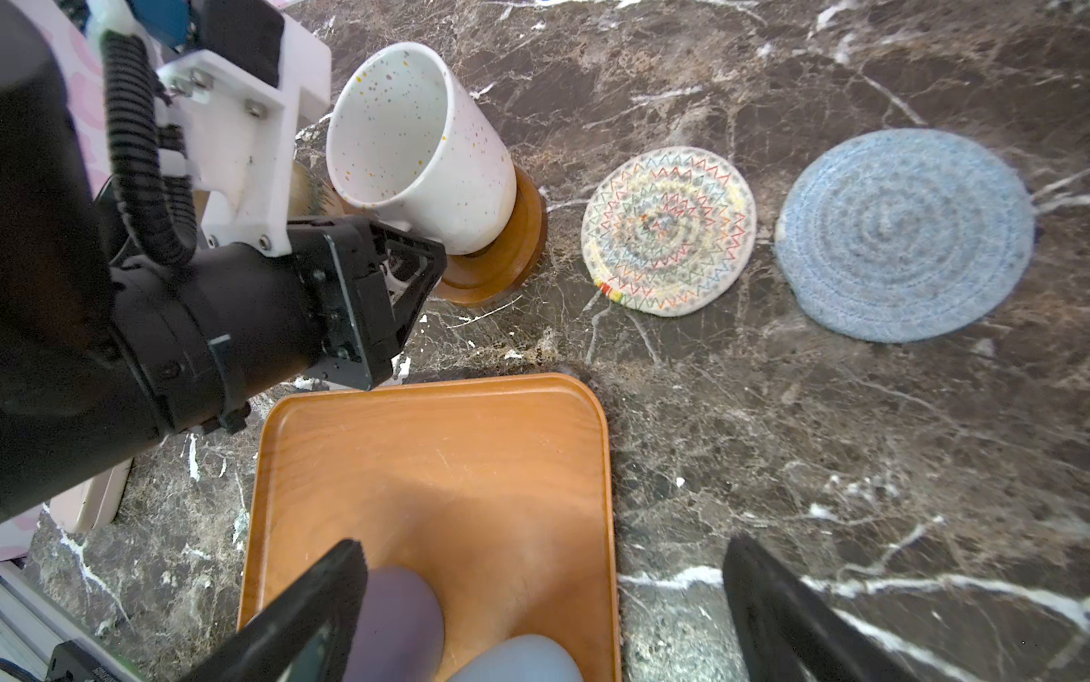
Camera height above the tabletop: 24.3 centimeters
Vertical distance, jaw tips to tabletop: 14.8 centimeters
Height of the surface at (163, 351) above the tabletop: 17.8 centimeters
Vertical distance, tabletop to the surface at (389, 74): 9.8 centimeters
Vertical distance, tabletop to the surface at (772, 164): 0.0 centimeters
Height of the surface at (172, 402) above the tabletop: 17.2 centimeters
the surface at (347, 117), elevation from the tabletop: 10.1 centimeters
